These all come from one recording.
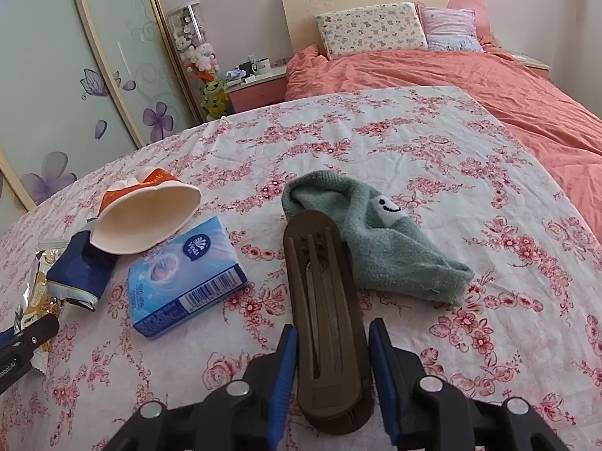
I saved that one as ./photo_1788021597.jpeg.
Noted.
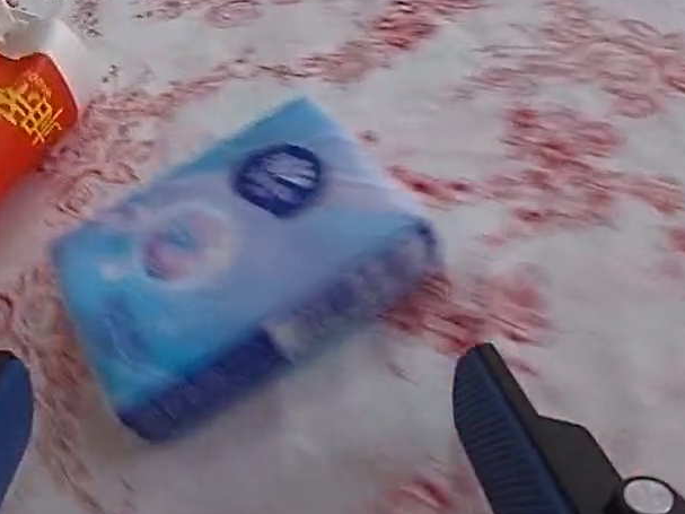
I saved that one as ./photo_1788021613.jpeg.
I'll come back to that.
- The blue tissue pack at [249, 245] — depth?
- 141 millimetres
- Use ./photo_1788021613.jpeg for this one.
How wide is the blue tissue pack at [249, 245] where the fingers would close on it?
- 71 millimetres
